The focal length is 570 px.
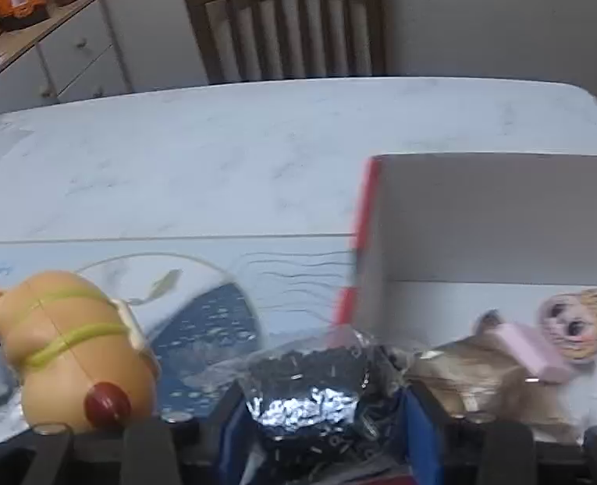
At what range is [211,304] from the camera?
0.435 m

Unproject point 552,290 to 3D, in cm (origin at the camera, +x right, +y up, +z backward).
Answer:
(17.8, -3.3, -38.0)

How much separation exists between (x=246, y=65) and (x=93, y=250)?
94.8 cm

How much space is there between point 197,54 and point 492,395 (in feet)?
4.255

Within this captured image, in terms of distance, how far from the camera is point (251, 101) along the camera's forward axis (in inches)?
26.99

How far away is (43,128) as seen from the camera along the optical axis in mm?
753

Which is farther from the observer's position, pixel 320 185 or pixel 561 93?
pixel 561 93

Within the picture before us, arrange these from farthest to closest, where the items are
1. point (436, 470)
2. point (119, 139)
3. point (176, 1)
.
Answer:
point (176, 1)
point (119, 139)
point (436, 470)

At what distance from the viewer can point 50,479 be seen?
0.073 m

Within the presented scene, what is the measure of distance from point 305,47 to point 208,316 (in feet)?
3.377

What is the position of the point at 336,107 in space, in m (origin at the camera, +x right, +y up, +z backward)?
(0.042, 0.152, -0.638)

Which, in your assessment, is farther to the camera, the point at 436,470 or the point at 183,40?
the point at 183,40

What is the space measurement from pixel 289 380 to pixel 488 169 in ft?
0.820

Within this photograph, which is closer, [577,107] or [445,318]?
[445,318]

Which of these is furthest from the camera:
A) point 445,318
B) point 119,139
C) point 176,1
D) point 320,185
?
point 176,1

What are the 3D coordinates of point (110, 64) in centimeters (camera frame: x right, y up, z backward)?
(-48.1, 45.3, -137.8)

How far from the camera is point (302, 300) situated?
0.423 m

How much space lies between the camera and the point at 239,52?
4.379 ft

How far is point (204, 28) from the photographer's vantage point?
1.268 m

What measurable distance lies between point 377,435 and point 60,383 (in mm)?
89

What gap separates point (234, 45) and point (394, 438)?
1.310 metres

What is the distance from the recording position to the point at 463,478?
0.091 m

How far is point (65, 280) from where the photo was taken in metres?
0.182
